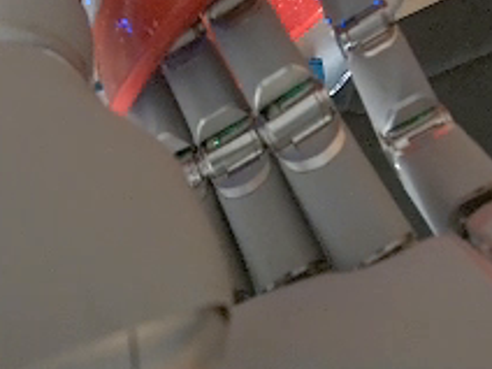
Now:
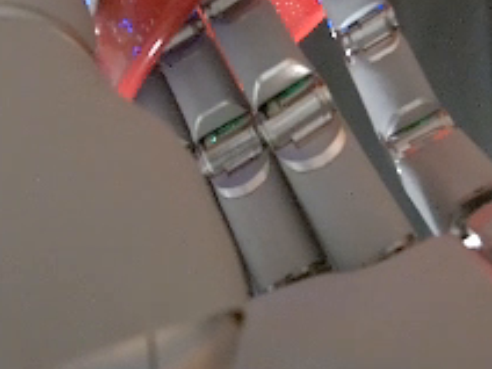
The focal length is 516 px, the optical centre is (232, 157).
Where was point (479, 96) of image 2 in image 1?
out of view
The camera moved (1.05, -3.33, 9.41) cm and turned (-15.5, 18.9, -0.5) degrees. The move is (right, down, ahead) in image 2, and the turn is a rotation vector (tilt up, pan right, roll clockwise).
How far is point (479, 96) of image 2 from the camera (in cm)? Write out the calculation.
In image 1: out of view, so can't triangulate
Depth by eye ≈ 48.6 cm
